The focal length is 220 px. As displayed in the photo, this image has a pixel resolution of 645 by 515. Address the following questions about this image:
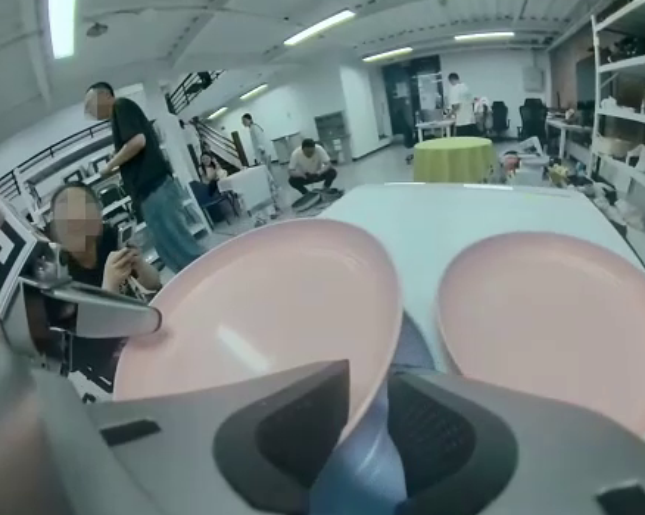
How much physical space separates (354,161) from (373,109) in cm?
185.7

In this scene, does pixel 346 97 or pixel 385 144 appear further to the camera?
pixel 385 144

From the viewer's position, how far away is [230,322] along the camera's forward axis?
0.577ft

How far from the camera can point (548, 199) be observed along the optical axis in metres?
0.306

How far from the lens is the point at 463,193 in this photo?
1.412 feet

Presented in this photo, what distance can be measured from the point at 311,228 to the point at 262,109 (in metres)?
7.379

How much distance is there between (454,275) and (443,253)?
8.7 cm

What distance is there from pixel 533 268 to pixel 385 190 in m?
0.426

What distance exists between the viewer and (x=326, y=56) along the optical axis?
4.252 m

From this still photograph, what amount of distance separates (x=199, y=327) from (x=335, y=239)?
0.135m

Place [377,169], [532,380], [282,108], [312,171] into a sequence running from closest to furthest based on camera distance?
[532,380] → [312,171] → [377,169] → [282,108]

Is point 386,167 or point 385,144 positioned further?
point 385,144

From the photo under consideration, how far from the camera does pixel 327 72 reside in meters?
4.470

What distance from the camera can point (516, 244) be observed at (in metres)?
0.212

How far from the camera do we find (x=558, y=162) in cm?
193.5

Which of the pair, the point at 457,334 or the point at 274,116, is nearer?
the point at 457,334

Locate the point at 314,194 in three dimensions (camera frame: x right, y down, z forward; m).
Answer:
(-0.131, -0.903, 3.176)

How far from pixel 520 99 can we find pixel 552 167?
15.544 feet

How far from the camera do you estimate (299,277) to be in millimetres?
178

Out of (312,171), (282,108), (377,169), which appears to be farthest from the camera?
(282,108)

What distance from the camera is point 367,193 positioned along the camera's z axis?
0.580 m

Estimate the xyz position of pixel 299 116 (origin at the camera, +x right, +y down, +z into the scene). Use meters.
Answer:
(-0.734, -3.780, 5.493)

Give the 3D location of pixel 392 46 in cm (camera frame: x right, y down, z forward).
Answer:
(145.2, -519.0, 397.6)
